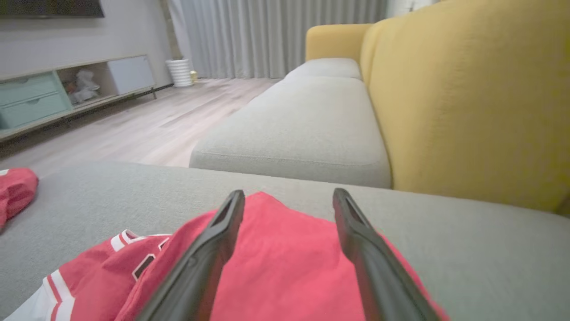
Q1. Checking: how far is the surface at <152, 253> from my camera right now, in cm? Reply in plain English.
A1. Measured from the camera, the surface at <152, 253> is 22.1 centimetres away.

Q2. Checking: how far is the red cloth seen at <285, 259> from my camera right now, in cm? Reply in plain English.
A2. Measured from the camera, the red cloth seen at <285, 259> is 20.5 centimetres away.

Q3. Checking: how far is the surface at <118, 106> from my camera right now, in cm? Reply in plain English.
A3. Measured from the camera, the surface at <118, 106> is 247.4 centimetres away.

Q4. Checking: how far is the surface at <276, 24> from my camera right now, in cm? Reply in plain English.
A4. Measured from the camera, the surface at <276, 24> is 317.3 centimetres away.

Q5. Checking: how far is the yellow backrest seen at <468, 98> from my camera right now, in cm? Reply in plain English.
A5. Measured from the camera, the yellow backrest seen at <468, 98> is 35.0 centimetres away.

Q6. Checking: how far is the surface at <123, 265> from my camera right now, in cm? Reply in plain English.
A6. Measured from the camera, the surface at <123, 265> is 20.8 centimetres away.

